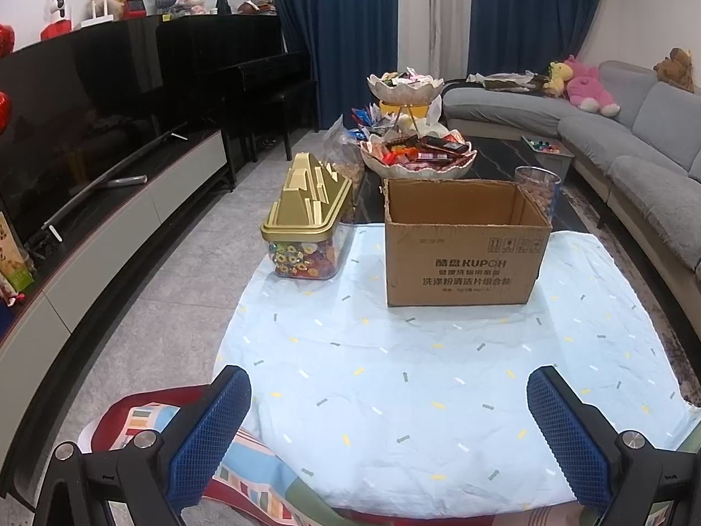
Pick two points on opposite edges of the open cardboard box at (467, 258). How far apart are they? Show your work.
Physical span ≈ 20.9 cm
Opposite edges: (467, 179), (468, 305)
Apparent span = √((468 - 467)² + (305 - 179)²) = 126 px
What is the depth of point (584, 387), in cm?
39.4
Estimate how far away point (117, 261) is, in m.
0.974
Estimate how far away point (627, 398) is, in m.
0.369
